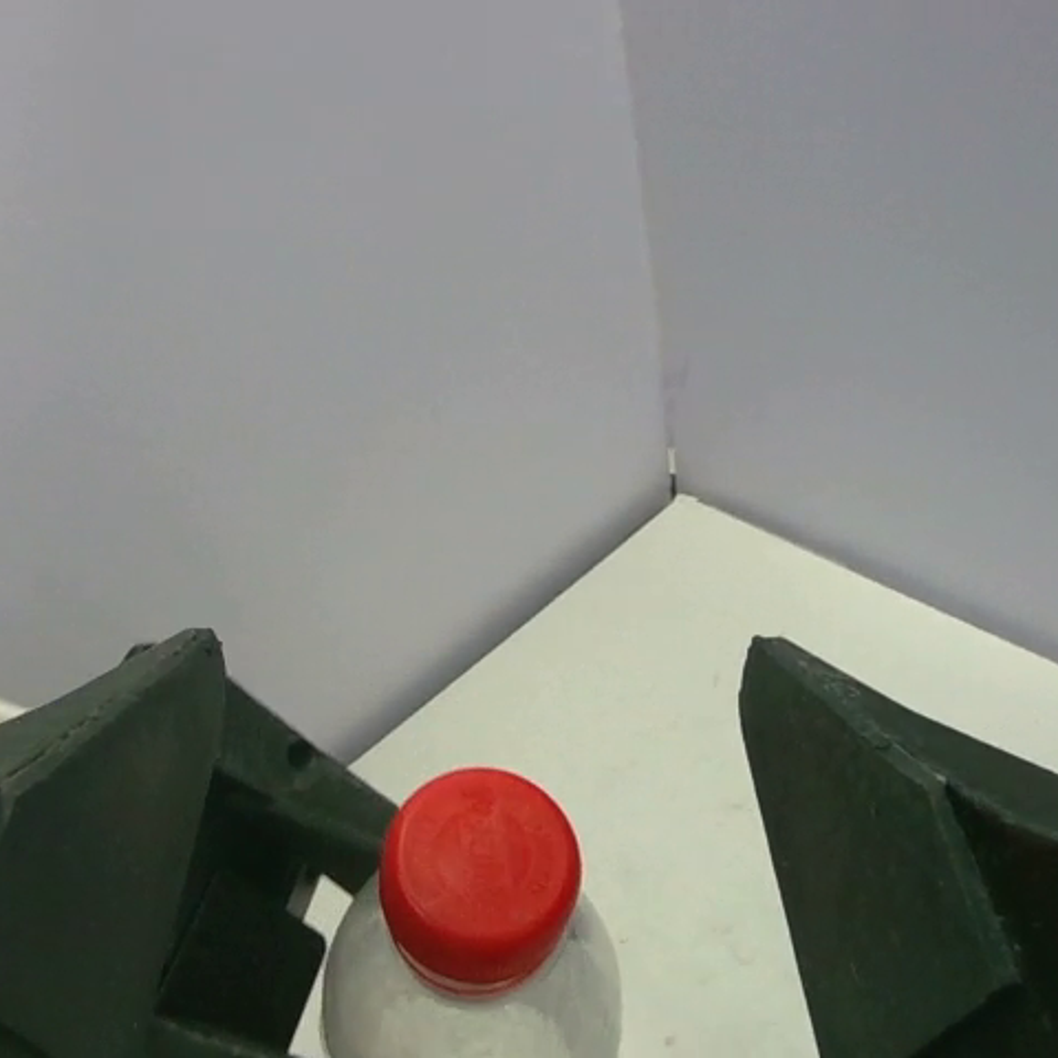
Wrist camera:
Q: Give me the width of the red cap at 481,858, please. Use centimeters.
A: 3.2
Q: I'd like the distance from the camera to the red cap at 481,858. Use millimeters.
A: 150
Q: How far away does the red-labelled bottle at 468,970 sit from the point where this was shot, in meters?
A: 0.150
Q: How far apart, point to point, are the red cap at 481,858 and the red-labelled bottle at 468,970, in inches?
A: 0.7
